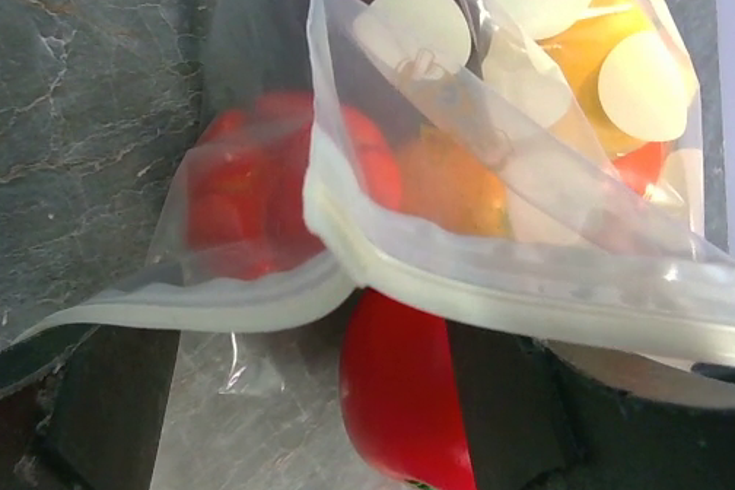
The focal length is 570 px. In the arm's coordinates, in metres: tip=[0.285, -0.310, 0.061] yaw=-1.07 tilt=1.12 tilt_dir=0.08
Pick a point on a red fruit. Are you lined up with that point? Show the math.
Red fruit: at (403, 419)
Going straight down, the gripper lands at: (214, 268)
Error right in the picture ≈ 0.028 m
Error up in the picture ≈ -0.043 m
Picture right, in the arm's axes = (cos(yaw), sin(yaw)) = (cos(-1.07), sin(-1.07)) = (0.480, -0.877)
Picture up, in the arm's axes = (-sin(yaw), cos(yaw)) = (0.877, 0.480)
Move = error right × picture right + error up × picture up = 0.028 × (0.480, -0.877) + (-0.043) × (0.877, 0.480) = (-0.024, -0.045) m
Target = tip + move = (0.285, -0.310) + (-0.024, -0.045) = (0.261, -0.355) m
Distance to move = √((-0.024)² + (-0.045)²) = 0.051 m
Lined up (within 0.02 m)? 0.051 ≥ 0.02, so no
